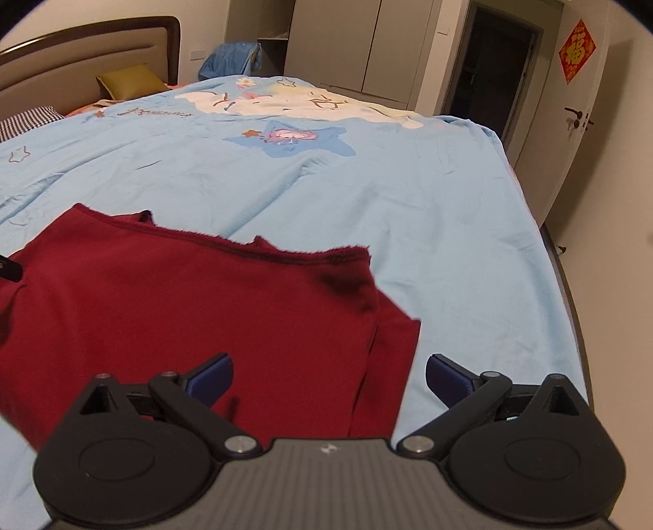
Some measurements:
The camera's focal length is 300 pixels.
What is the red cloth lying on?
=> the light blue bed cover
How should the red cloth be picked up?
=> pinch a raised fold and lift gently
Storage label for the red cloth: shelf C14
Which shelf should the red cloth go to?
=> The red cloth should go to shelf C14.
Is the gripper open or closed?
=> The gripper is open.
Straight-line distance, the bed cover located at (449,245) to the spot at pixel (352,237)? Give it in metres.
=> 0.127 m
